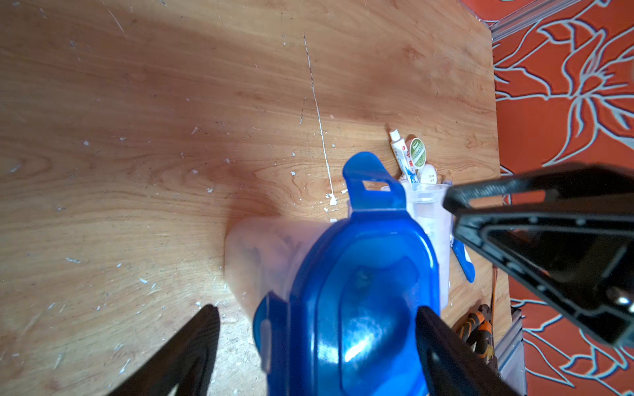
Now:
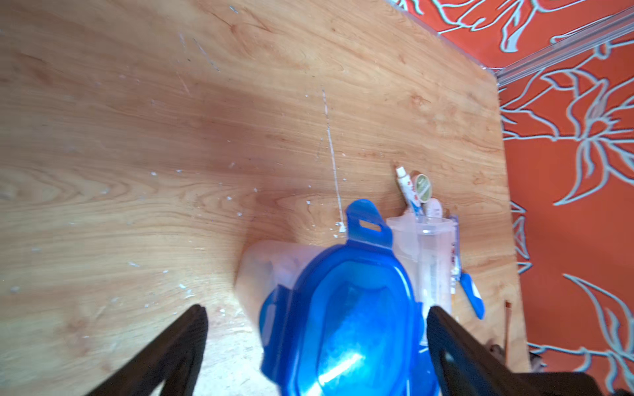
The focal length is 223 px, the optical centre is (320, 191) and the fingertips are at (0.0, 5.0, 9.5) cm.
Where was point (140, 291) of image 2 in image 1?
[87, 291]
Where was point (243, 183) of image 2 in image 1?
[211, 153]
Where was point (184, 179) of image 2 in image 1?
[131, 150]
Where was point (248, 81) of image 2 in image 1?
[208, 20]
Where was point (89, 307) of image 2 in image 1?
[15, 318]
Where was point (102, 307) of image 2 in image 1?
[34, 316]
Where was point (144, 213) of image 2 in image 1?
[79, 195]
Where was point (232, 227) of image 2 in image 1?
[202, 207]
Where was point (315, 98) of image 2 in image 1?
[295, 46]
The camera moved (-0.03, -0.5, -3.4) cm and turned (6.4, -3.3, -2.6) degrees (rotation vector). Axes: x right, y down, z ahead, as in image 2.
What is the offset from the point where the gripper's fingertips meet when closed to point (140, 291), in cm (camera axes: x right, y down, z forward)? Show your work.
Match in image 1: (87, 291)
Lens distortion: small
Without the rotation = (87, 291) rotated by (-6.4, 3.3, 2.6) degrees = (96, 305)
Disparity in x = 96 - 140 = -44 px
Pixels from centre = 96 - 320 = -224 px
Depth = (focal length * move right - pixels from centre * move ahead) / disparity = (223 * (-0.03) - (-224) * (-3.4)) / (-44) = (-6.69 - 761.6) / (-44) = -768.29 / (-44) = 17.5 cm
Right of the camera ~ -14.2 cm
Down from the camera ~ 7.4 cm
Offset = (right, down, depth) - fingertips = (-14.2, 7.4, 17.5) - (0.0, 5.0, 9.5) = (-14.2, 2.4, 8.0) cm
Between the fingers? no
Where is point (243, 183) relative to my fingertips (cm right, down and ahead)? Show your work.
Match in image 1: (211, 153)
Lens distortion: small
Without the rotation = (211, 153) rotated by (-6.4, 3.3, 2.6) degrees = (229, 174)
Disparity in x = 229 - 243 = -14 px
Pixels from centre = 229 - 320 = -91 px
Depth = (focal length * move right - pixels from centre * move ahead) / disparity = (223 * (-0.03) - (-91) * (-3.4)) / (-14) = (-6.69 - 309.4) / (-14) = -316.09 / (-14) = 22.6 cm
Right of the camera = (x - centre x) * depth / focal length = (243 - 320) * 22.6 / 223 = -7.8 cm
Down from the camera = (y - centre y) * depth / focal length = (183 - 191) * 22.6 / 223 = -0.8 cm
Offset = (right, down, depth) - fingertips = (-7.8, -0.8, 22.6) - (0.0, 5.0, 9.5) = (-7.8, -5.8, 13.1) cm
Between the fingers? no
